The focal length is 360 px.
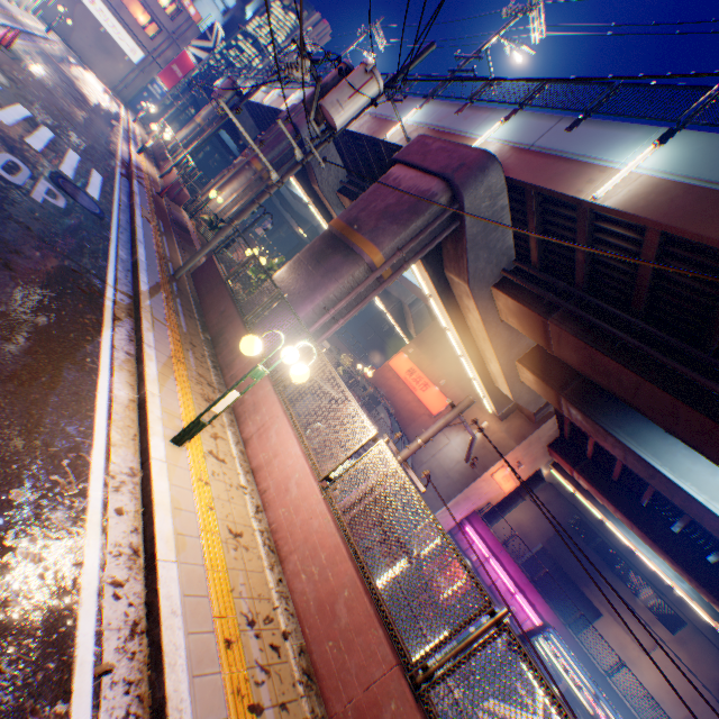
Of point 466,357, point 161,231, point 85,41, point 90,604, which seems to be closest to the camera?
point 90,604

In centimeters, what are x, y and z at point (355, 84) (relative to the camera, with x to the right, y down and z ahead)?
(-10, -698, 913)

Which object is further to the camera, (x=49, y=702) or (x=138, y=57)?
(x=138, y=57)

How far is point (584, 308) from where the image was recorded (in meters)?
11.0

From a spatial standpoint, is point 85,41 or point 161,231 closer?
point 161,231

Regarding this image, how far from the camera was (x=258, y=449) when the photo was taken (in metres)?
6.48

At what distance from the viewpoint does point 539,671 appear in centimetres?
327

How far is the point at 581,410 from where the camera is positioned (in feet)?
47.9

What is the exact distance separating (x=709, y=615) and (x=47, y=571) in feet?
105

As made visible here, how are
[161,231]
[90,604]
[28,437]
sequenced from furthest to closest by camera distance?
[161,231], [28,437], [90,604]

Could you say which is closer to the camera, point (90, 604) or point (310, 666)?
point (90, 604)

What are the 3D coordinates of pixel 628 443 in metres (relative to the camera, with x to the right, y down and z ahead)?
(9.94, 3.09, 13.28)

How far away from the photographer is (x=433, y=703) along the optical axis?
390cm

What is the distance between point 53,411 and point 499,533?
47260 mm

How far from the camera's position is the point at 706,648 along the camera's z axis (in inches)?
1204

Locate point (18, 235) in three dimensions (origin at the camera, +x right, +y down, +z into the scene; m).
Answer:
(-5.69, -2.07, 6.00)

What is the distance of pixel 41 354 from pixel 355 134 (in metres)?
17.6

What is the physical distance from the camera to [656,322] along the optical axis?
979 cm

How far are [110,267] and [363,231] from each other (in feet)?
22.6

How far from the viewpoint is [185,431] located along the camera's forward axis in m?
5.11

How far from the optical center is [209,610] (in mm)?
3699

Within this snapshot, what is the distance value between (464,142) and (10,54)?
18.2 meters

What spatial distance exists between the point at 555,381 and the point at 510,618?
51.7 feet
